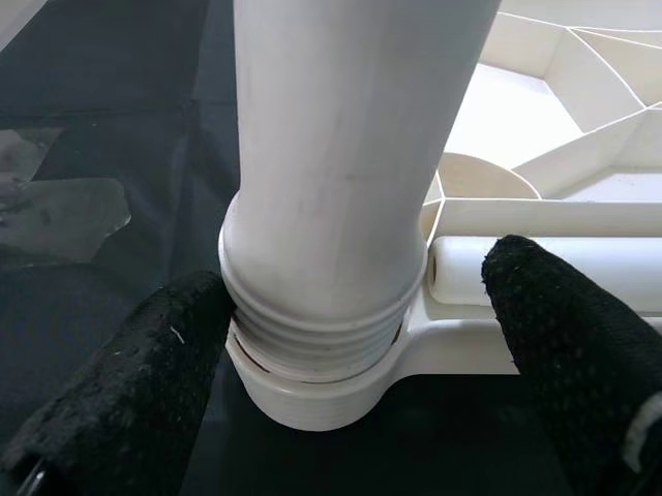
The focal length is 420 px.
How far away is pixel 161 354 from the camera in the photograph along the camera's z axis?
0.213ft

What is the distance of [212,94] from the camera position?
0.258 metres

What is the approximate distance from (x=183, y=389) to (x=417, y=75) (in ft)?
0.200

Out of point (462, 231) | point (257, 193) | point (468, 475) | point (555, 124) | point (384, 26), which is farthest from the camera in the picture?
point (555, 124)

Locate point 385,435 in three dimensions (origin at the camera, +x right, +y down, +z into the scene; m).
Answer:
(0.013, 0.059, 0.134)

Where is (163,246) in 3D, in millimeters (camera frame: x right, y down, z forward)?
(-78, -2, 178)

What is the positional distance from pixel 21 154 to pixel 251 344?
0.662 ft

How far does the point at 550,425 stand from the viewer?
0.075 metres

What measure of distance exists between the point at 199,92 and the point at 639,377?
266 millimetres

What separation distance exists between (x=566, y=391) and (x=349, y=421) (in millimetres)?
78

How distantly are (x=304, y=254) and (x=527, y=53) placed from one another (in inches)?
11.55

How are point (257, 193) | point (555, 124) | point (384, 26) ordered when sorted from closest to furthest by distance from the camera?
point (384, 26)
point (257, 193)
point (555, 124)

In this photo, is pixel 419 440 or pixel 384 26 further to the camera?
pixel 419 440

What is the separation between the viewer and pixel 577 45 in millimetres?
264

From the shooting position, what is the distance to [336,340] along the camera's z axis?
84 millimetres

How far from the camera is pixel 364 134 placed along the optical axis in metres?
0.061

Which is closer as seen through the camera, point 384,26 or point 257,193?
point 384,26

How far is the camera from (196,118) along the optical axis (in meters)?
0.240

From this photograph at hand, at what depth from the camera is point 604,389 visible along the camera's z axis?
0.062 metres

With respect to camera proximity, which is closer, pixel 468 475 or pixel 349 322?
pixel 349 322

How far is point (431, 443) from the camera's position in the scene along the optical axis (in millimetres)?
133

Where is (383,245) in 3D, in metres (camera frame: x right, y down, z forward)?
(0.007, -0.001, 0.076)
